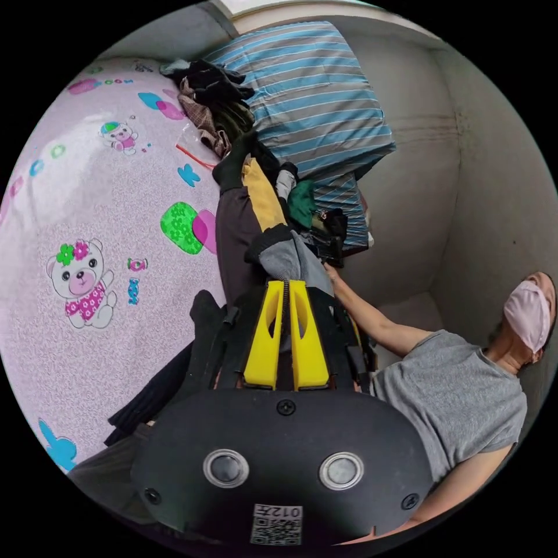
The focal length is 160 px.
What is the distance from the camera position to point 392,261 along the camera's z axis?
2.623m

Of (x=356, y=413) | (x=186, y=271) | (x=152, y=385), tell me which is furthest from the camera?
(x=186, y=271)

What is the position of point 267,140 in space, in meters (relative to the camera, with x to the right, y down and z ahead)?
(-0.093, -0.933, 0.817)

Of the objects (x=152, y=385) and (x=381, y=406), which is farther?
(x=152, y=385)

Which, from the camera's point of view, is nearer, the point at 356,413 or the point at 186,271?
the point at 356,413

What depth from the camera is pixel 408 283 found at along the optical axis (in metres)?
3.159

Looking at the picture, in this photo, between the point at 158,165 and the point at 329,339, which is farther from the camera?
the point at 158,165

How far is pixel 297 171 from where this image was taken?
1.006 metres

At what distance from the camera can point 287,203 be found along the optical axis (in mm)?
989

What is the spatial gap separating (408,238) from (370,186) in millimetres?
1249

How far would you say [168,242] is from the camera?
31.2cm

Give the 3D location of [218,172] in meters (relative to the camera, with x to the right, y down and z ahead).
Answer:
(-0.228, -0.405, 0.490)

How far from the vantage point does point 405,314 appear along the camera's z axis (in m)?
3.468

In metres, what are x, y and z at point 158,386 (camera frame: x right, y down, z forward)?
(-0.203, 0.169, 0.192)

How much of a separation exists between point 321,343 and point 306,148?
1.230 meters

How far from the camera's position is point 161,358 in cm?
22.9

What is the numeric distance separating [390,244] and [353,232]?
4.365ft

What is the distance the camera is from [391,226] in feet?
6.645

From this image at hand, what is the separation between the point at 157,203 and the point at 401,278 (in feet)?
13.097

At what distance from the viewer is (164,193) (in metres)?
0.314

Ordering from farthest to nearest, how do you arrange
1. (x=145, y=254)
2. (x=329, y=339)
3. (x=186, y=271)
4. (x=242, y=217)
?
(x=242, y=217)
(x=186, y=271)
(x=145, y=254)
(x=329, y=339)

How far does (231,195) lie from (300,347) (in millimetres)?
528

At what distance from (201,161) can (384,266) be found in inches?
126.26
